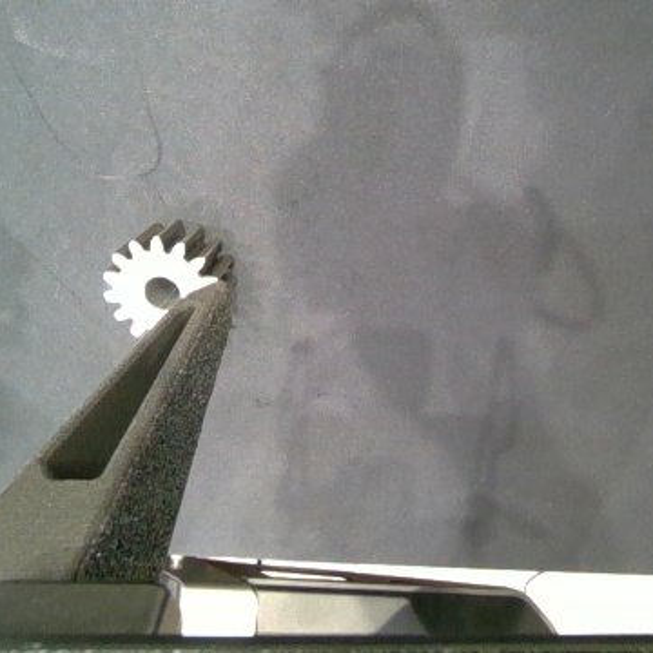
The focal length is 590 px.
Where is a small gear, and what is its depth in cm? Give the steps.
Location: (165, 263)
Edges: (110, 302), (213, 240)
Apparent size = √((213 - 110)² + (302 - 240)²) = 120 px
Actual size ≈ 5.1 cm
Distance from the camera = focal length × actual size / apparent size = 590 × 5.1 / 120 = 25.1 cm
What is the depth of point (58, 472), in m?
0.079
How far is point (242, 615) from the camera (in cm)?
43.4
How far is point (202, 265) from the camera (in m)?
0.251
